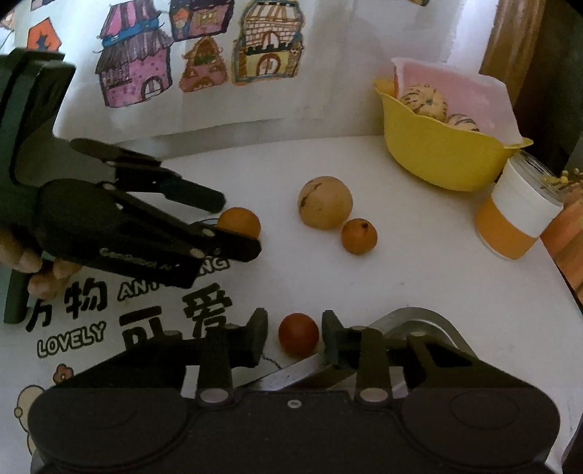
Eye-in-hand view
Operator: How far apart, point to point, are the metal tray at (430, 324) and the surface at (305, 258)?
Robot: They're about 10.5 centimetres apart.
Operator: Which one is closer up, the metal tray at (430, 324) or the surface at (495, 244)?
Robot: the metal tray at (430, 324)
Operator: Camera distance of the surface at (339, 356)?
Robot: That's 10.0 centimetres.
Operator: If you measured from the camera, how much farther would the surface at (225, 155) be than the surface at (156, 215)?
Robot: Estimated 17.2 centimetres.
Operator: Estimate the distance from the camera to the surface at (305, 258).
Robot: Depth: 20.9 centimetres.
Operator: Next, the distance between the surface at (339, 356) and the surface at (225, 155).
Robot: Around 26.1 centimetres.
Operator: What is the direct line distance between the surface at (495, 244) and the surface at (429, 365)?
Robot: Looks like 25.6 centimetres.
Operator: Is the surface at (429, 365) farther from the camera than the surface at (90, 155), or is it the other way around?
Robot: the surface at (90, 155)
